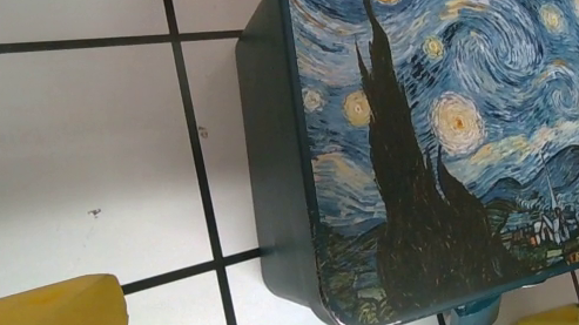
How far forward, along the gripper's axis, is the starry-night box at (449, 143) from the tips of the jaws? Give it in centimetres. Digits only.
7.5
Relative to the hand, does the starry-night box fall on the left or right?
right
